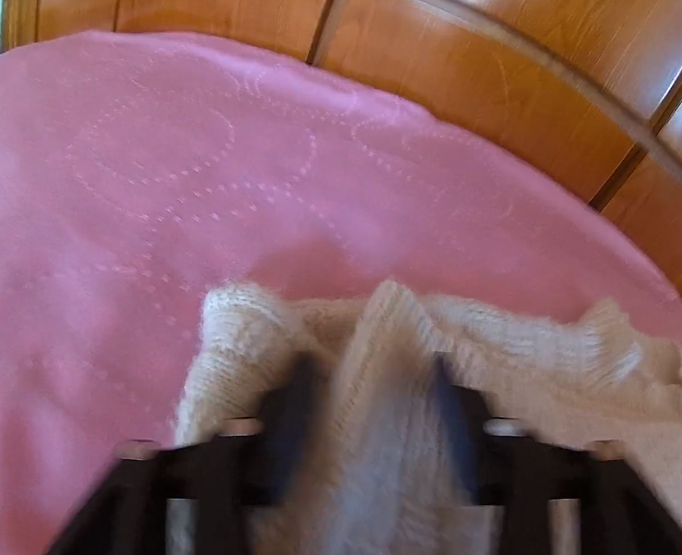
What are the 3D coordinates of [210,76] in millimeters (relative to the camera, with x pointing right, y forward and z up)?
(-140, 305, 205)

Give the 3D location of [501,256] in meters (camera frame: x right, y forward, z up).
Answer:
(0.122, 0.250, 0.016)

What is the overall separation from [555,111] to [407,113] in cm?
17.5

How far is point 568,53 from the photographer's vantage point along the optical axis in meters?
0.262

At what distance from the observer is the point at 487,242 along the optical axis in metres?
0.254

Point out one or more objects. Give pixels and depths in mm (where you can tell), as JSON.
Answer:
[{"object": "pink bedspread", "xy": [119, 192], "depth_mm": 188}, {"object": "wooden panelled wall", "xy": [488, 11], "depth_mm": 267}, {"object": "cream knitted sweater", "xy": [544, 351]}]

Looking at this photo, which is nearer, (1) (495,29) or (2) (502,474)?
(2) (502,474)

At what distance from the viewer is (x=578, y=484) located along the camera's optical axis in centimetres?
5.9

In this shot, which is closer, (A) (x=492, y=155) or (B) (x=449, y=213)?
(B) (x=449, y=213)

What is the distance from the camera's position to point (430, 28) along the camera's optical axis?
304 millimetres

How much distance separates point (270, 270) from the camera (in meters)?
0.186

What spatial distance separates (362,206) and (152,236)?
5.46 inches

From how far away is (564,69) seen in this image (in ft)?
0.908

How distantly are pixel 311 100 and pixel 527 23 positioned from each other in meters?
0.245

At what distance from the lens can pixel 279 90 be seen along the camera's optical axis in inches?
12.24

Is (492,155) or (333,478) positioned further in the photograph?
(492,155)

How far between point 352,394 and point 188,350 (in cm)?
7.7

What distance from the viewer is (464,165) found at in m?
0.307
